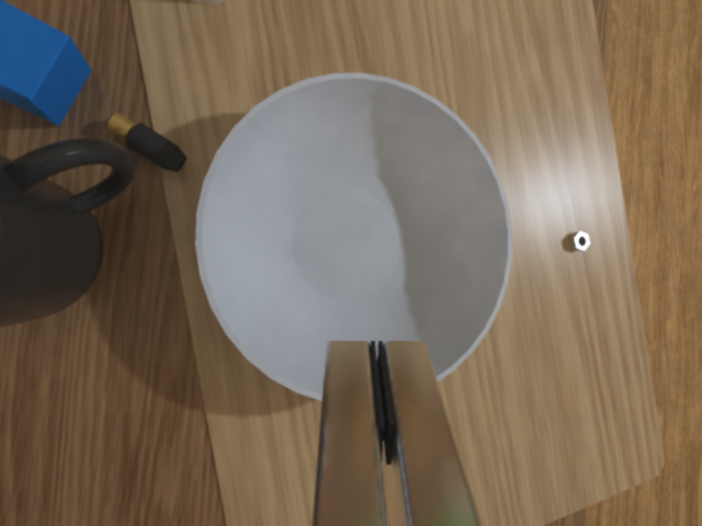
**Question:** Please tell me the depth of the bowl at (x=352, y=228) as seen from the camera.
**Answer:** 274 mm

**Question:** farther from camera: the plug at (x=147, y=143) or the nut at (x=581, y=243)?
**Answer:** the nut

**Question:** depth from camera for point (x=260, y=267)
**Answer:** 250 mm

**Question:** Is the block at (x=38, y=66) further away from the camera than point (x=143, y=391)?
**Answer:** no

